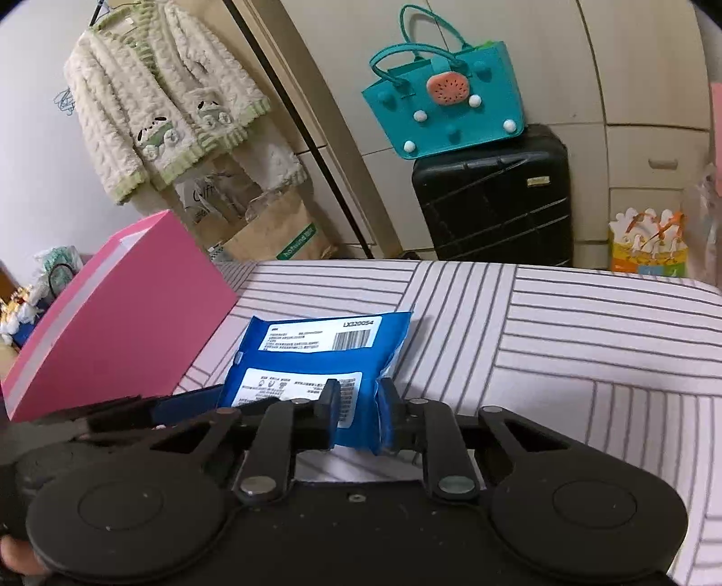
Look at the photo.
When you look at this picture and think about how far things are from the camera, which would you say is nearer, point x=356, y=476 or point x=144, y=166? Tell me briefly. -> Point x=356, y=476 is nearer the lens.
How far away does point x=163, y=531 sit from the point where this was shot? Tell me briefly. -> 0.038 m, roughly.
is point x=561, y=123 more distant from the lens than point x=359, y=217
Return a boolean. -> False
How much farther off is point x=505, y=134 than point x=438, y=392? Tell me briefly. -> It's 0.405 m deeper.
